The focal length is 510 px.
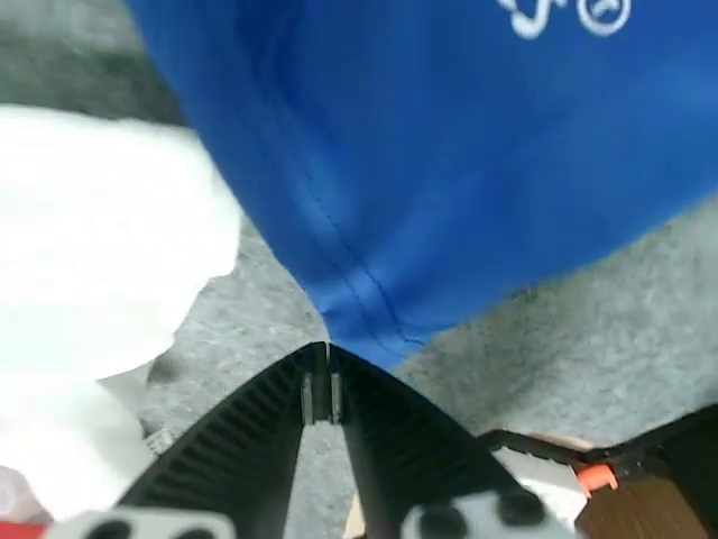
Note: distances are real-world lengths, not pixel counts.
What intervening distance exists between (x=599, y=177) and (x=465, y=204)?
38 millimetres

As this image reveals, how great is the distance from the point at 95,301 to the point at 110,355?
0.015m

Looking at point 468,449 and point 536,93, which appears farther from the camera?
point 536,93

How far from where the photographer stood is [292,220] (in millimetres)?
131

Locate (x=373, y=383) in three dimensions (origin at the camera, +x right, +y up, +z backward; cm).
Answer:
(0.3, -2.6, -11.5)

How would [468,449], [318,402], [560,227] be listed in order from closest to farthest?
[468,449] → [318,402] → [560,227]

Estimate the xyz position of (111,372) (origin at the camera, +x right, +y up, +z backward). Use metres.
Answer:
(-0.064, -0.027, -0.133)

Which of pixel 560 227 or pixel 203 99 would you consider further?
pixel 560 227

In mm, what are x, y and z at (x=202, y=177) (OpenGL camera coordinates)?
(-35, 21, -113)

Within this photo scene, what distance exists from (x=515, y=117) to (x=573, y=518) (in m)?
0.216

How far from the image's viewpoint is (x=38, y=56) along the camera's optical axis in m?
0.113

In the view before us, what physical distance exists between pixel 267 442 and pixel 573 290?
0.129m

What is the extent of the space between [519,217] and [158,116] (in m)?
0.100

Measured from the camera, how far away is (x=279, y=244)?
13.3 cm

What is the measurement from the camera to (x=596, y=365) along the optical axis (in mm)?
209

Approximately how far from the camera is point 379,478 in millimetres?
88

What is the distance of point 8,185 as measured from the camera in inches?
4.23

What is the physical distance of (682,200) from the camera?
0.488ft

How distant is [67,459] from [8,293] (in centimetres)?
4.8

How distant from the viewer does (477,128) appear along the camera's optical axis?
0.127 metres

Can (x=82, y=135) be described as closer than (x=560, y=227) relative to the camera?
Yes

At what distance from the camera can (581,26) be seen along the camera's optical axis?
11.4 centimetres

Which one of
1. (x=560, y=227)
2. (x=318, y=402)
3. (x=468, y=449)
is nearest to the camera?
(x=468, y=449)
